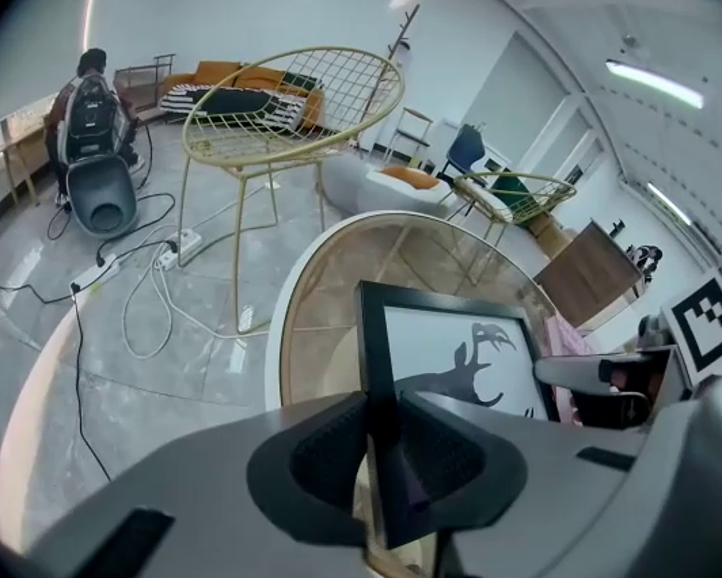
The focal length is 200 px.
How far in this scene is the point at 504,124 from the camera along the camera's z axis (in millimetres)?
2136

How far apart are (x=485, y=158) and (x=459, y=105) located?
0.796 meters

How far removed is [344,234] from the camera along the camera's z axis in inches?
11.33

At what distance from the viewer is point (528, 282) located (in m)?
0.414

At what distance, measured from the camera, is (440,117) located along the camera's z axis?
2113 mm

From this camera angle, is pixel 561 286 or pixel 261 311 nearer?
pixel 261 311

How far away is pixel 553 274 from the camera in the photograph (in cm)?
106.6

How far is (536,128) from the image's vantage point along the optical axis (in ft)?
6.869

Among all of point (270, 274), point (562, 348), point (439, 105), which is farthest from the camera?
point (439, 105)

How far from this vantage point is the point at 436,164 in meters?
2.525

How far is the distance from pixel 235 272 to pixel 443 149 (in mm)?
3016

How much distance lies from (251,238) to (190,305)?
0.371m

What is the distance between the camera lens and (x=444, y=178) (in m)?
2.494

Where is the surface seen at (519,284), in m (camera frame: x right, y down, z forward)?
(0.387, -0.012, 0.424)

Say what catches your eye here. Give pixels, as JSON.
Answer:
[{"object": "round glass-topped table", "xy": [315, 320]}]

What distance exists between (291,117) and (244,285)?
1880mm

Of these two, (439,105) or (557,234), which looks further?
(557,234)

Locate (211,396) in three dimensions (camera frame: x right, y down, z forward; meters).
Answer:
(-0.403, 0.284, 0.452)
